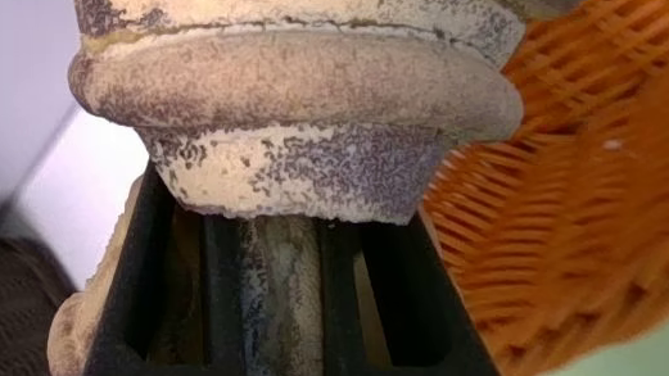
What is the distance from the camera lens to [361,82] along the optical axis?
78mm

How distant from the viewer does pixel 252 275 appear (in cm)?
9.2

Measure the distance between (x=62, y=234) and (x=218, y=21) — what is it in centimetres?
42.2

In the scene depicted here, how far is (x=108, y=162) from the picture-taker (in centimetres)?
43.1

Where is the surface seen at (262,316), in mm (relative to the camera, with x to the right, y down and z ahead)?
(-8, 14, 91)

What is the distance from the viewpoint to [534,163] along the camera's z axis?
0.883 ft

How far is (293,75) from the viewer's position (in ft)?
0.251

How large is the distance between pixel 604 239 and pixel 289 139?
14.4 centimetres

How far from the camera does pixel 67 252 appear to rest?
47.2 centimetres

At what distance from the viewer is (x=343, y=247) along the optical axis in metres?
0.092

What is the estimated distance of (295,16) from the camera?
78mm

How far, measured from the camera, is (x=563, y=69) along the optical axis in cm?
26.2

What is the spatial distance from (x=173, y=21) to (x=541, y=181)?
7.64 inches

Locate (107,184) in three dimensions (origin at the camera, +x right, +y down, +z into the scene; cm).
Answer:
(-12.2, -0.2, 43.5)

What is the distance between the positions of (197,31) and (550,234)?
0.169 meters

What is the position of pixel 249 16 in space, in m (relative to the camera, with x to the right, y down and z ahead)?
(-0.008, -0.016, 0.078)
